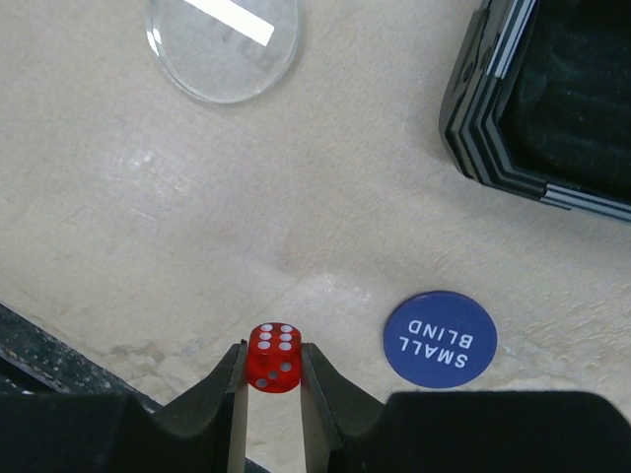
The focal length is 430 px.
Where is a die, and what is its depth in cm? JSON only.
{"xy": [274, 357], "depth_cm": 12.1}
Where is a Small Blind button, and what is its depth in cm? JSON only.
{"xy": [440, 338], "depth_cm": 18.7}
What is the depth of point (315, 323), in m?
0.198
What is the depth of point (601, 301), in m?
0.174
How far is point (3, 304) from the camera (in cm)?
22.3
